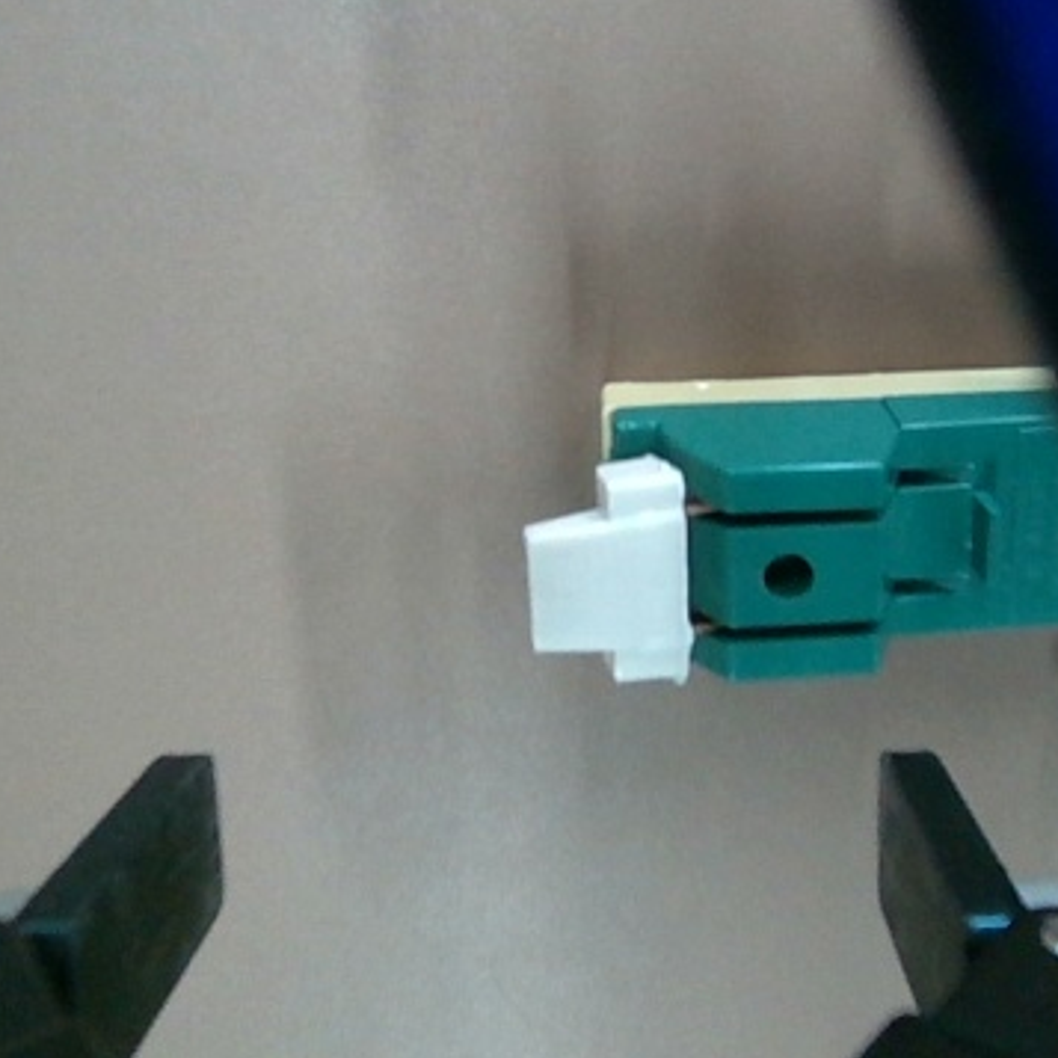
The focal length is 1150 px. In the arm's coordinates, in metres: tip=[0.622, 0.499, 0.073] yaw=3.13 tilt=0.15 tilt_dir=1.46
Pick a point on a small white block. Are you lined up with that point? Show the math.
Small white block: at (606, 570)
Where the gripper would land: (560, 670)
Offset right in the picture ≈ 0.008 m
Offset up in the picture ≈ 0.018 m
Picture right, in the arm's axes = (cos(yaw), sin(yaw)) = (cos(3.13), sin(3.13)) = (-1.000, 0.012)
Picture up, in the arm's axes = (-sin(yaw), cos(yaw)) = (-0.012, -1.000)
Move = offset right × picture right + offset up × picture up = 0.008 × (-1.000, 0.012) + 0.018 × (-0.012, -1.000) = (-0.008, -0.018) m
Goal = tip + move = (0.622, 0.499) + (-0.008, -0.018) = (0.614, 0.481) m
Distance to move = √((-0.008)² + (-0.018)²) = 0.01970 m
Lined up (within 0.02 m)? 0.01970 < 0.02, so yes
